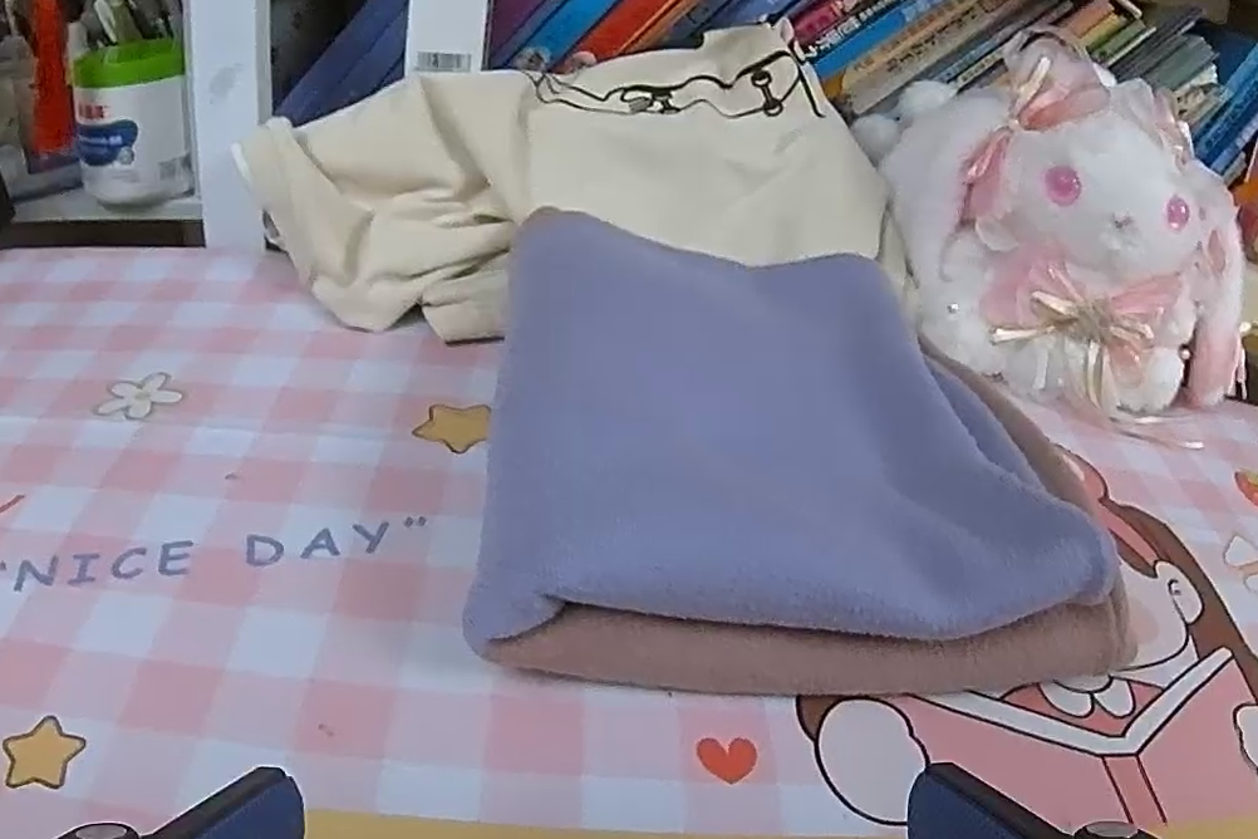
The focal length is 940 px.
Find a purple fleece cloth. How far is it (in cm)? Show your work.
Location: (713, 437)
Edge pixels: (492, 428), (1067, 504)
Size in the image = √((1067 - 492)² + (504 - 428)²) = 580 px
Physical size ≈ 17.1 cm
Depth = focal length × physical size / size in the image = 940 × 17.1 / 580 = 27.7 cm
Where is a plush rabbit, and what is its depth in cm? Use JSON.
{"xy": [1069, 234], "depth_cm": 38.5}
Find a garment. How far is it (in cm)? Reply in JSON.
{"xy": [399, 200], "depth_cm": 42.6}
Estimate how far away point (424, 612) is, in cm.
27.9
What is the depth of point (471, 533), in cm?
31.0
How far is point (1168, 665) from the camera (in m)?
0.294
